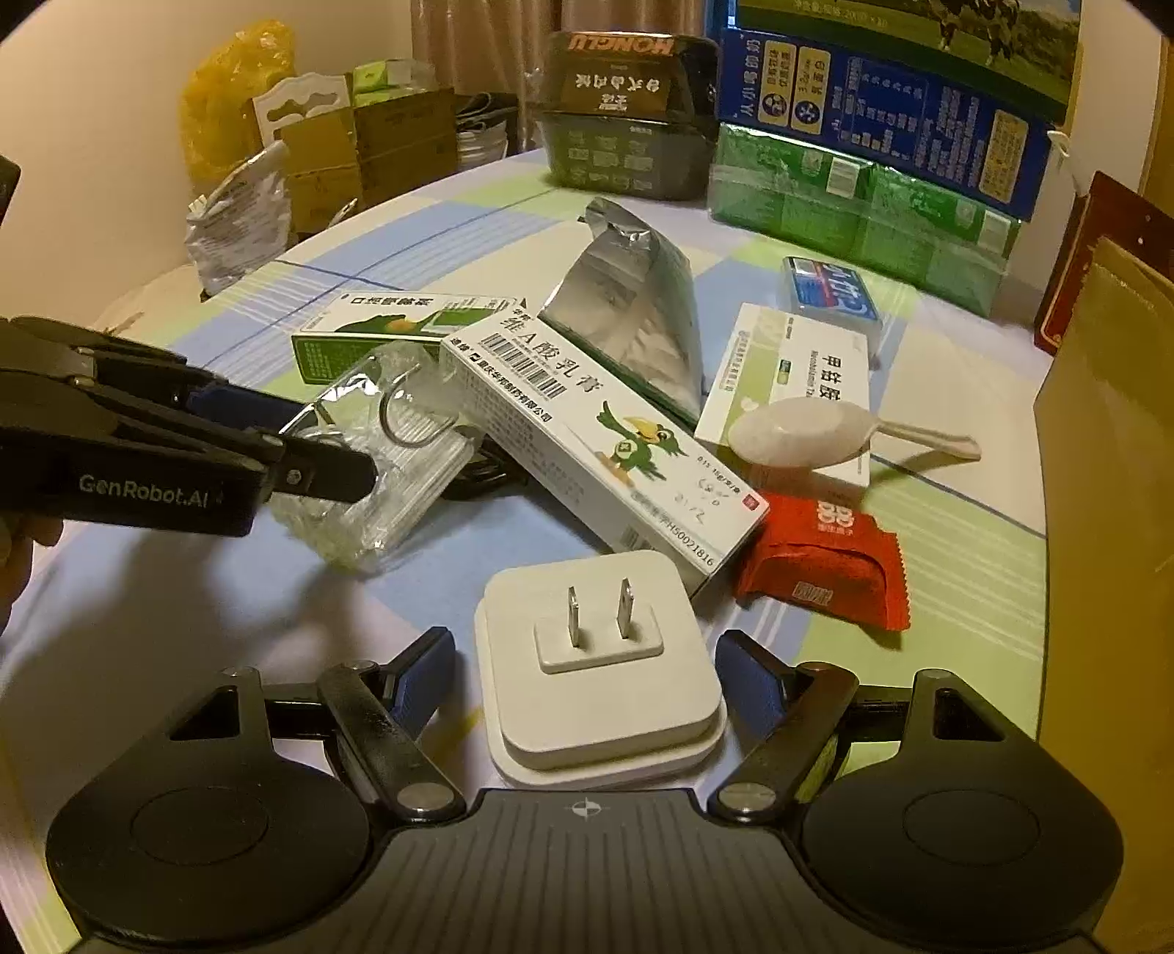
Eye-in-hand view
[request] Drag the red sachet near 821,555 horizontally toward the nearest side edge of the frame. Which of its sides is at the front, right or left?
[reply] Right.
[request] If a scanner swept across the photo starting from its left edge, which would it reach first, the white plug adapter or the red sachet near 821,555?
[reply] The white plug adapter.
